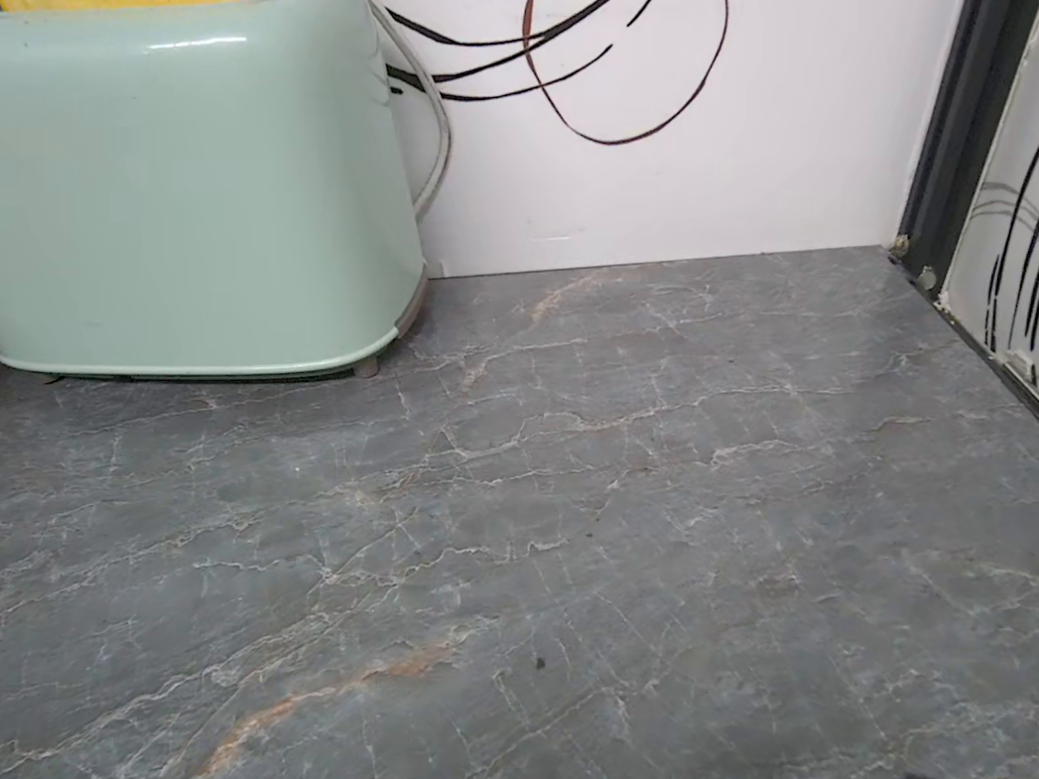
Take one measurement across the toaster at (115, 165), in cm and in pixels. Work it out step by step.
True size ≈ 17.3 cm
Endpoints: (83, 375), (141, 7)
Apparent size = √((141 − 83)² + (375 − 7)²) = 373 px
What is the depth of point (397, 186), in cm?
35.2
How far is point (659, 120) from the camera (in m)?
0.430
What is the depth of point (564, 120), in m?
0.428
